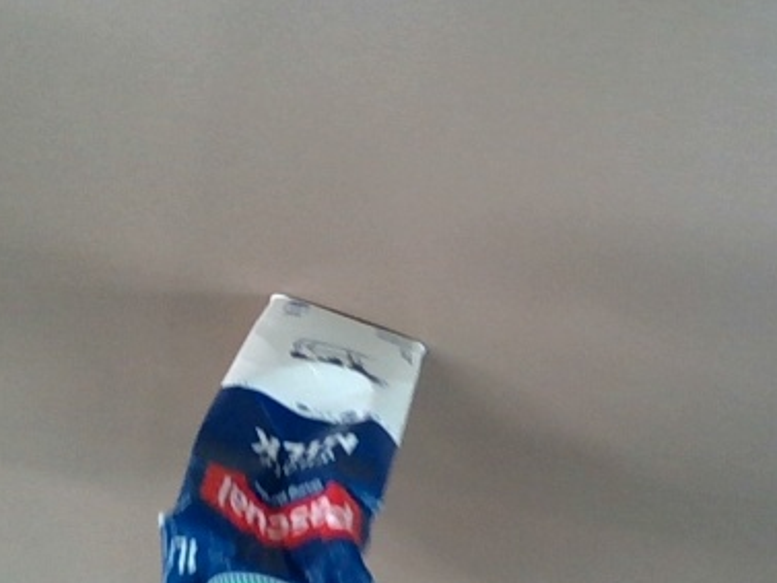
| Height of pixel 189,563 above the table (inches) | 7.2 |
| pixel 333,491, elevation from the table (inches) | 5.9 |
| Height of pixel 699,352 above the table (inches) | 0.0 |
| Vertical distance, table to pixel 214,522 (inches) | 6.9 |
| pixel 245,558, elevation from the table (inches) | 7.0 |
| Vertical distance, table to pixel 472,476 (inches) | 0.0 |
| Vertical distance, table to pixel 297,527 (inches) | 6.4 |
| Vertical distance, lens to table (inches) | 13.7 |
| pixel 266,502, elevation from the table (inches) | 6.0 |
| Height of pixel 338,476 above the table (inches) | 5.6 |
